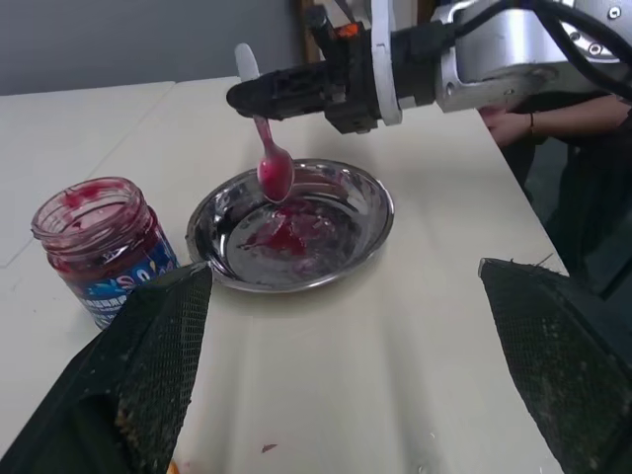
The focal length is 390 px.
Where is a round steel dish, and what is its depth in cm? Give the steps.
Pixel: (380, 212)
Opposite edges: (189, 250), (392, 203)
Size in the image = sqrt((392 - 189)^2 + (250 - 203)^2) = 208 px
Actual size: about 13.5 cm
Depth = focal length * actual size / size in the image = 390 * 13.5 / 208 = 25.3 cm
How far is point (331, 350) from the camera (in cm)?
20.9
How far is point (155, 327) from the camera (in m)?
0.067
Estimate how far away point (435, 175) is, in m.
0.322
